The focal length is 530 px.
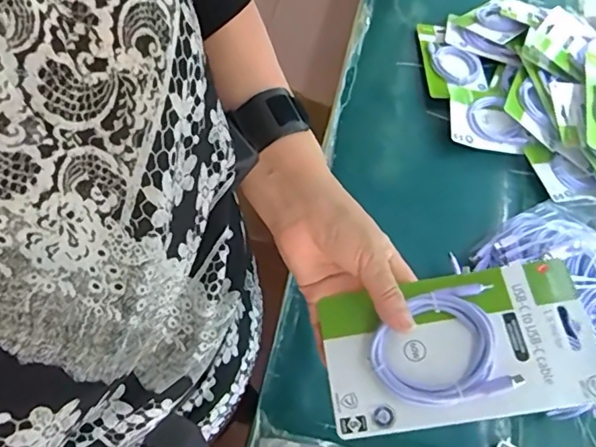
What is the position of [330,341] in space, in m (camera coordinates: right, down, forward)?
(0.024, 0.086, 0.387)

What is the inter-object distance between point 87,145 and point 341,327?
0.24 m

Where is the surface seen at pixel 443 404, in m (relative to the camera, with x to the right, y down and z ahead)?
(0.095, 0.119, 0.349)

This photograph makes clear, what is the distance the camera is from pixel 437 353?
0.37 metres

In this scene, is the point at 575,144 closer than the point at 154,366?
No

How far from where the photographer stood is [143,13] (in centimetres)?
20.9

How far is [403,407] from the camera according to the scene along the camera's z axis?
358 millimetres

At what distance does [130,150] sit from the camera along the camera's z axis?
215 mm

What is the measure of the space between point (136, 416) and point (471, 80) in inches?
30.62

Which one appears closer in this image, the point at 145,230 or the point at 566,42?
the point at 145,230

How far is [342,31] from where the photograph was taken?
2.49m

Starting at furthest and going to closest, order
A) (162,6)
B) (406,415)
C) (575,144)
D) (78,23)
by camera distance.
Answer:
(575,144) > (406,415) > (162,6) > (78,23)

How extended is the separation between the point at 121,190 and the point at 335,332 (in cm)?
22.2

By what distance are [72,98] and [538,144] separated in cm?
76.6

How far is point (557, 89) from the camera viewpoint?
821 millimetres

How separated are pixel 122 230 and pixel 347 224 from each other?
18.0 centimetres

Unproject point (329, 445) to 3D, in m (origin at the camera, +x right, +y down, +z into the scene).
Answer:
(0.035, 0.249, 0.593)

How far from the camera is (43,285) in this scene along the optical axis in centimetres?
18.3

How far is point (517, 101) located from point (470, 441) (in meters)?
0.51

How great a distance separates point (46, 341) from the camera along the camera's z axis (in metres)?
0.18

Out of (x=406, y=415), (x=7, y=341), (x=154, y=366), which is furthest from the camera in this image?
(x=406, y=415)

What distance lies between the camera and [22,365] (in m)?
0.17
